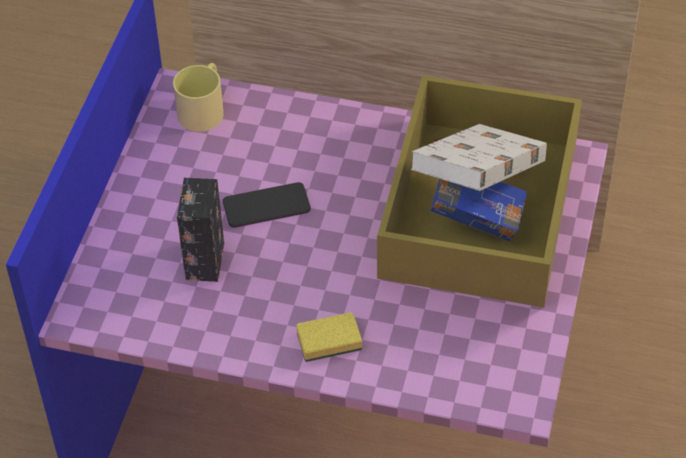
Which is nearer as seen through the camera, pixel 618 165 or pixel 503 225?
pixel 503 225

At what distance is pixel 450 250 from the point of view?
9.368 feet

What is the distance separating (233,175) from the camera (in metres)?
3.126

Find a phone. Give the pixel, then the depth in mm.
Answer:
[266,205], 3067 mm

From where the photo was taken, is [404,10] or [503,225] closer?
[503,225]

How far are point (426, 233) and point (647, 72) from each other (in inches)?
52.71

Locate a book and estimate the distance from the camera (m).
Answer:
(479, 157), 2.900 m

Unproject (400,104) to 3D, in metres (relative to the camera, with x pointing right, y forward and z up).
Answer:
(0.124, 3.580, 0.267)

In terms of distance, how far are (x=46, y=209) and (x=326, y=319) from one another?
0.513 metres

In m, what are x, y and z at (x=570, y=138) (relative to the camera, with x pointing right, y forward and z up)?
(0.412, 3.011, 0.164)

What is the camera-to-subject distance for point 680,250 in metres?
3.781

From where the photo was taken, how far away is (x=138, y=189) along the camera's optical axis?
3107 mm

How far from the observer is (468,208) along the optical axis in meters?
2.937

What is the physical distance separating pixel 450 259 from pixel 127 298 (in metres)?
0.575

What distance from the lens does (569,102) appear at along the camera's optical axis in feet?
10.073

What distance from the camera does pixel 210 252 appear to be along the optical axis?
290.1 centimetres

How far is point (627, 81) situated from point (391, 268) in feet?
4.653

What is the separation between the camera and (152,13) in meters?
3.204

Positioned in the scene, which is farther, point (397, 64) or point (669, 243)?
point (669, 243)
